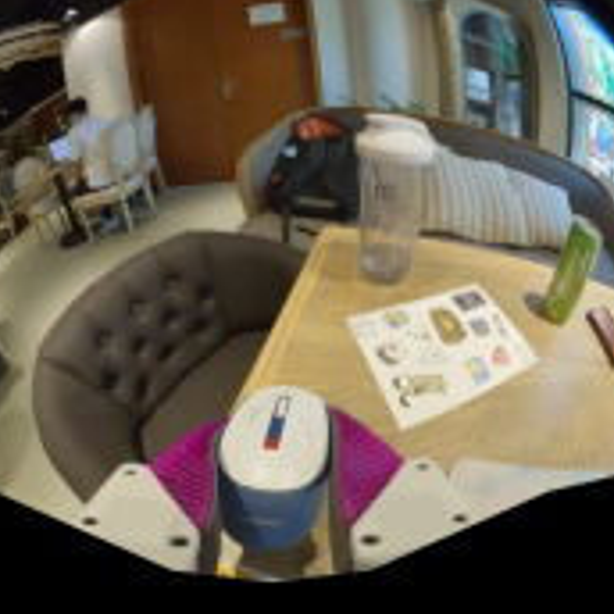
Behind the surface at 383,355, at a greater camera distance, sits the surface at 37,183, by 1711 mm.
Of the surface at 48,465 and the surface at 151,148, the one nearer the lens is the surface at 48,465.
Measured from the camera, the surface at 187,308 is 639 mm away.
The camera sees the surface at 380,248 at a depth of 386 mm.
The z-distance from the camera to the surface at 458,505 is 71 mm.
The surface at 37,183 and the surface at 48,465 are 2814 mm apart.
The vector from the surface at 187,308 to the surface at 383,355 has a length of 461 mm.
